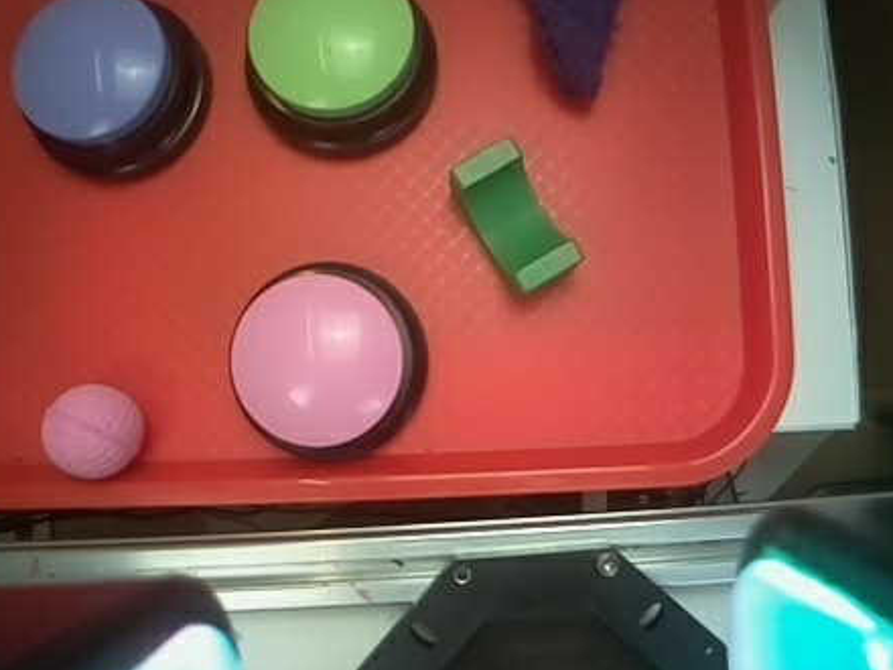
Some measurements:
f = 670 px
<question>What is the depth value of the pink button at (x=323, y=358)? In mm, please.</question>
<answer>275</answer>
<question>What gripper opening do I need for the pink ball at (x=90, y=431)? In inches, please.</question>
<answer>1.6</answer>
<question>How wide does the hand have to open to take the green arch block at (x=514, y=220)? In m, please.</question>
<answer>0.031</answer>
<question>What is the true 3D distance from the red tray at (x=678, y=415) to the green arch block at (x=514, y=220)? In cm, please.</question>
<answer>11.7</answer>
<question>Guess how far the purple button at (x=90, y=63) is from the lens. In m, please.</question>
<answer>0.284</answer>
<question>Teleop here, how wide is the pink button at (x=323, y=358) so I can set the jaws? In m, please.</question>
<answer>0.080</answer>
